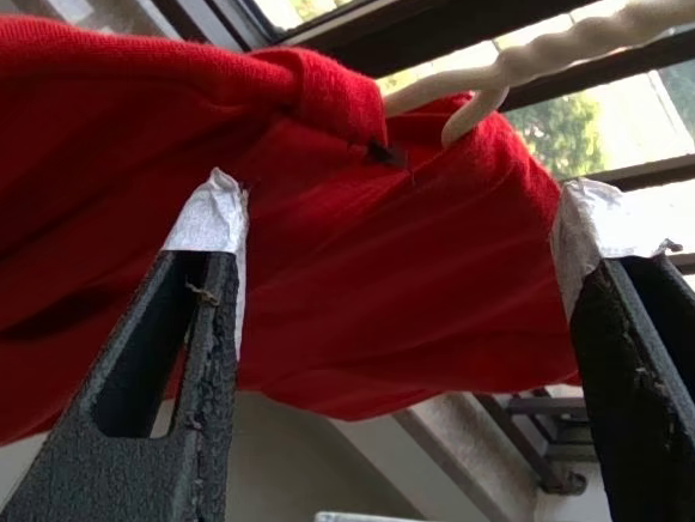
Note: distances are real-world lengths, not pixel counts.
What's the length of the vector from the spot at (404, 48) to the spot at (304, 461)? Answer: 62.9 cm
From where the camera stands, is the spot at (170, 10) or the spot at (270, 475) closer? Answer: the spot at (170, 10)
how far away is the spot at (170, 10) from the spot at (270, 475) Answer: 64.6 cm
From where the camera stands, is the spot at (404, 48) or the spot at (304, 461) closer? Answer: the spot at (404, 48)
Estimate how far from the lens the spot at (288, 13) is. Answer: 88.5 cm
